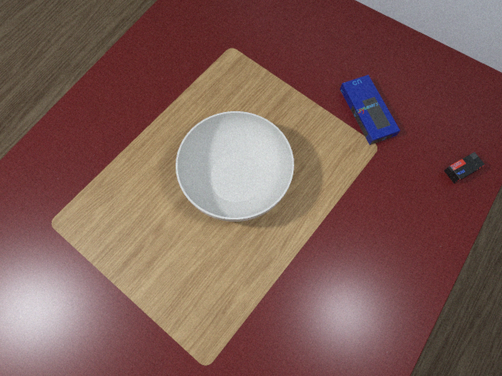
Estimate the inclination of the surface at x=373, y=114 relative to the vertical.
90 deg
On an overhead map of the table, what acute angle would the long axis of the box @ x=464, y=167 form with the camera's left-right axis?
29 deg
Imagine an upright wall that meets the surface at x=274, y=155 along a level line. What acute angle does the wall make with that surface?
46 deg
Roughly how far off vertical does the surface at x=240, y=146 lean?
60 deg
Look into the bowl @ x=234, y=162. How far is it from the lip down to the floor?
7.4 cm
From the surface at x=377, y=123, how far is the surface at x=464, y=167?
19.3 cm
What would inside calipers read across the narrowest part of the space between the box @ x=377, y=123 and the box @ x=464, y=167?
12.0 cm
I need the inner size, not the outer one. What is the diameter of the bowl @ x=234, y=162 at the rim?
21.6 cm
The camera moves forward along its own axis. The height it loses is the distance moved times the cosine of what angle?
20 deg
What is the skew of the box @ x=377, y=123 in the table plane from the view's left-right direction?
69 deg
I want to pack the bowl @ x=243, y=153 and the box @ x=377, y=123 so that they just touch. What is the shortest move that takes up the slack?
18.5 cm
